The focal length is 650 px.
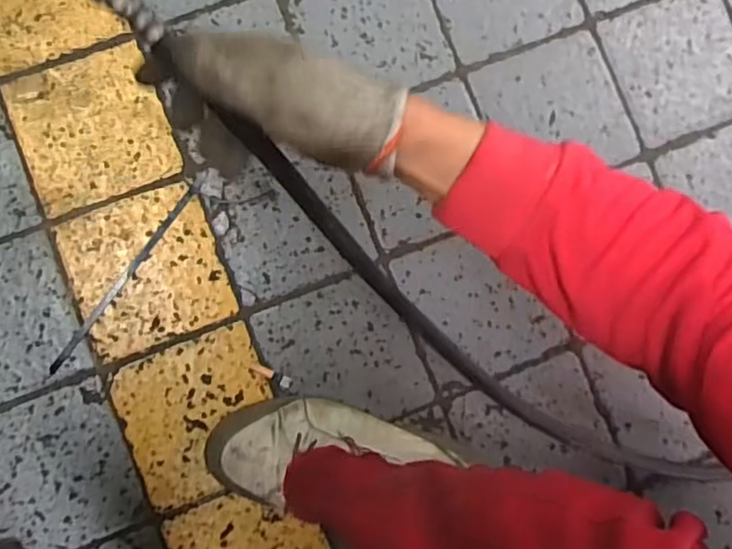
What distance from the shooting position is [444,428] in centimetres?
69.2

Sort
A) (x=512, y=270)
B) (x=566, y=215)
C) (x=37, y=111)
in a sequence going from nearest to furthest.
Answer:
1. (x=566, y=215)
2. (x=512, y=270)
3. (x=37, y=111)

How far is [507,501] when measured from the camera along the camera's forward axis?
0.35m

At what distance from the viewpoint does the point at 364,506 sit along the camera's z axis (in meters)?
0.40

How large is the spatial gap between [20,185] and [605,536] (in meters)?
0.56

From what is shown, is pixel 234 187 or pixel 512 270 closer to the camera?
pixel 512 270

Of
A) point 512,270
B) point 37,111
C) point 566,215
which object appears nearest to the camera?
point 566,215

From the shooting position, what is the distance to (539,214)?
39.4cm

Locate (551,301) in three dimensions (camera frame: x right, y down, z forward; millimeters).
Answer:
(111, 15, 430)

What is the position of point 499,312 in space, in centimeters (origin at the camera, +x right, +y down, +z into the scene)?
(13.3, 3.6, 70.9)

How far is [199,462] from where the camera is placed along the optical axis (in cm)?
63.4

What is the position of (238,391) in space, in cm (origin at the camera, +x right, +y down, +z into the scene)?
(-12.7, 11.4, 64.7)

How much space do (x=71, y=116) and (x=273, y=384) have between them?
1.095 ft

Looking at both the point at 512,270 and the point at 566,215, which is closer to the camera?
the point at 566,215

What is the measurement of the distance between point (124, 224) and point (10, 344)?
0.510 feet

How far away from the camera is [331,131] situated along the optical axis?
372 mm

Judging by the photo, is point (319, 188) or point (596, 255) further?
point (319, 188)

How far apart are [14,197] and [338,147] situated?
387 millimetres

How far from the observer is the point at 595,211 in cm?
39.3

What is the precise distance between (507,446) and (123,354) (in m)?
0.39

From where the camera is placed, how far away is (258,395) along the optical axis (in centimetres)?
65.1

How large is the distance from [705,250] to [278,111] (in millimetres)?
240

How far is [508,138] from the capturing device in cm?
38.8
